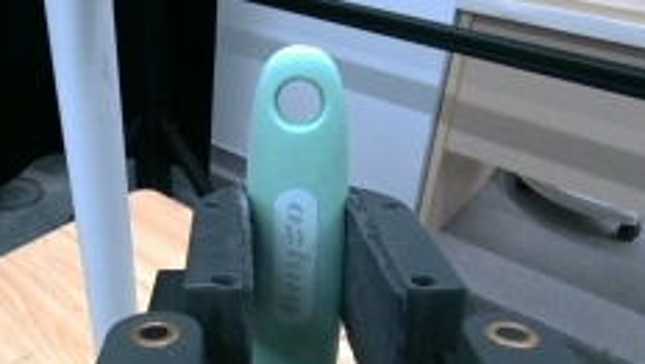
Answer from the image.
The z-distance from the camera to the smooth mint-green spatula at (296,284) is 10.8 centimetres.
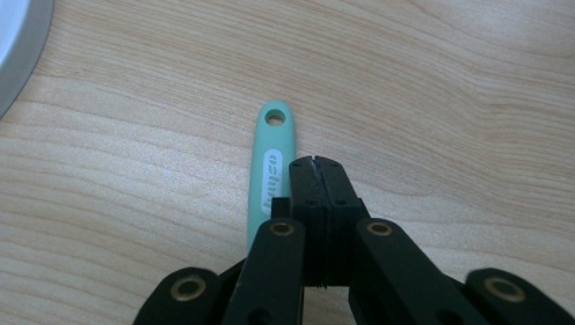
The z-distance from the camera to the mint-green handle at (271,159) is 11.0 centimetres.
